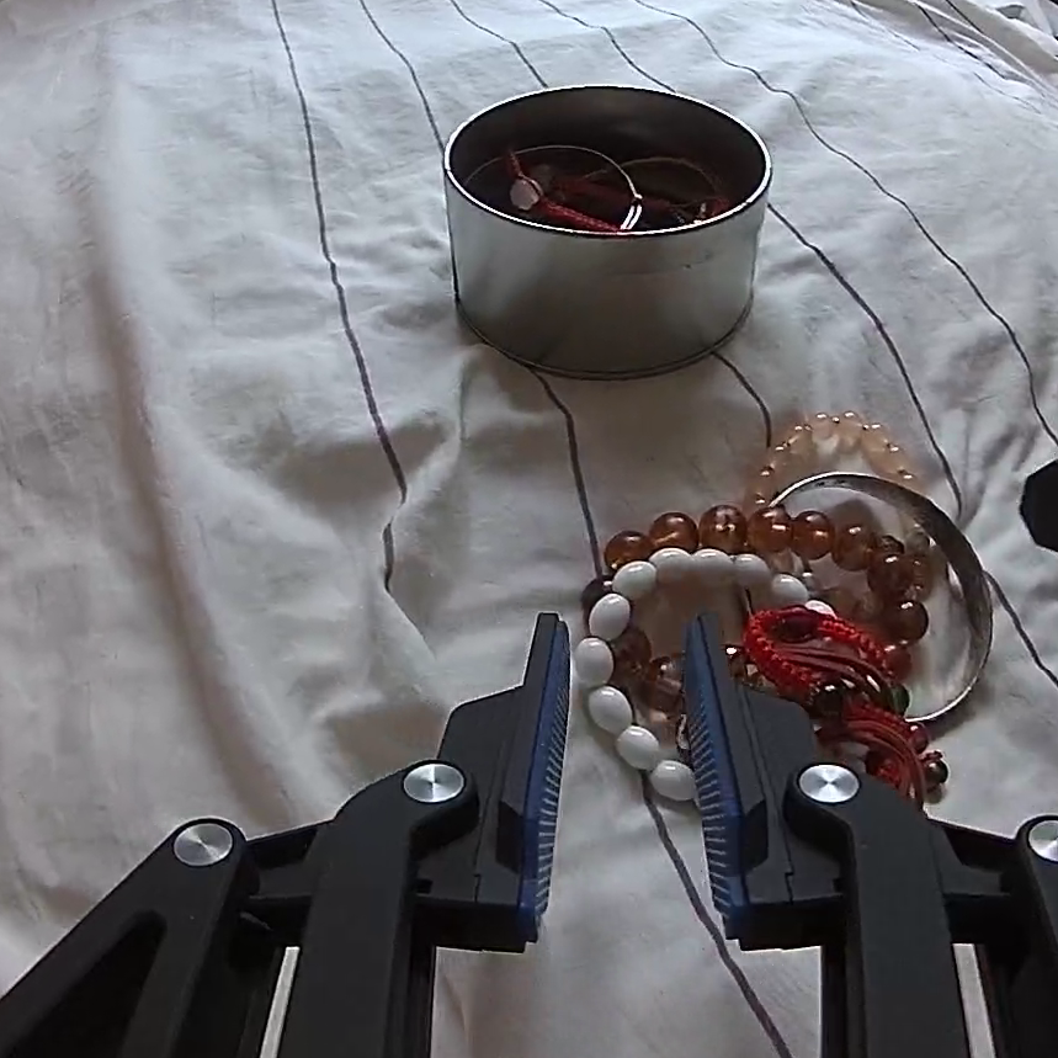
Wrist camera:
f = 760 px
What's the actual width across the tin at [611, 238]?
approximately 8.8 cm
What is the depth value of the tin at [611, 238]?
approximately 18.5 cm
